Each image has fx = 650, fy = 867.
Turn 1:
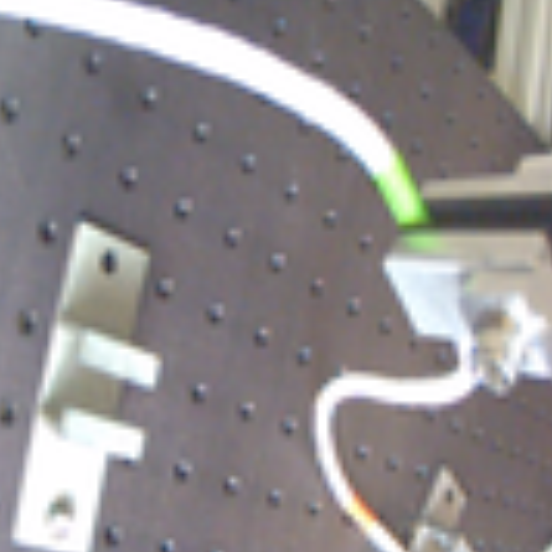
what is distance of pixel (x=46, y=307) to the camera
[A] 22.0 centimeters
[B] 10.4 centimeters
A
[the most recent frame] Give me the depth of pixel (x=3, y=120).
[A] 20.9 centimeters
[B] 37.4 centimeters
A
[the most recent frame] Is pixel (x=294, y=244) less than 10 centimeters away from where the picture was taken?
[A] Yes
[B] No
B
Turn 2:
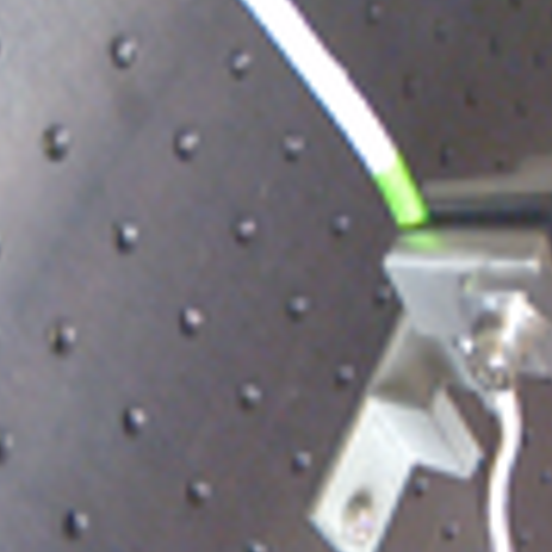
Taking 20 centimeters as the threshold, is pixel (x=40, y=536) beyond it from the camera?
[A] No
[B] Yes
A
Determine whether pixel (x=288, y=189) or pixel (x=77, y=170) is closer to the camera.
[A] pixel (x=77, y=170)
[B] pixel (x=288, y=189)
A
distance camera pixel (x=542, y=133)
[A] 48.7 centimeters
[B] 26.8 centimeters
B
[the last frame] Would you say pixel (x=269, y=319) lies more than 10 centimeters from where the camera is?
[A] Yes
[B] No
A
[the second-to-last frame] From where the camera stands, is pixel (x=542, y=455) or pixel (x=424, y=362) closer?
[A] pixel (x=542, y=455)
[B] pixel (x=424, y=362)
B
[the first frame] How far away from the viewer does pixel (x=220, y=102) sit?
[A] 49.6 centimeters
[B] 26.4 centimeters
B
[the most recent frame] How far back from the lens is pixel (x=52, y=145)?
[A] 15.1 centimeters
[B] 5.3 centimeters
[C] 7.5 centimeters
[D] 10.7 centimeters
A
